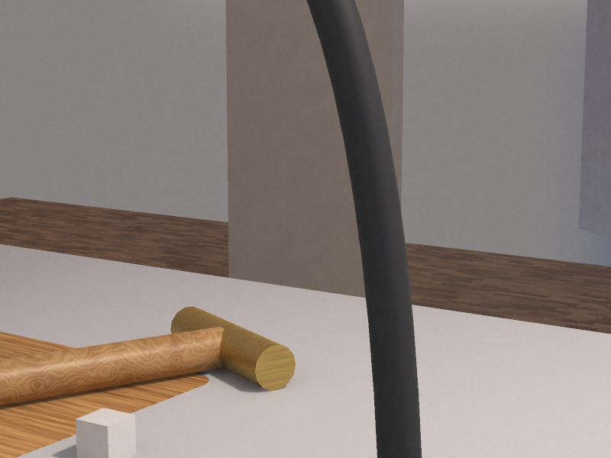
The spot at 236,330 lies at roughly 72.0 cm from the camera.
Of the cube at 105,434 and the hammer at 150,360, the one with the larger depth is the hammer.
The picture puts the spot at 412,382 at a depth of 35.5 cm.
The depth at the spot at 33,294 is 93.4 cm.
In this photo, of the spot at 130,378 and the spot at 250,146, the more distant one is the spot at 250,146.
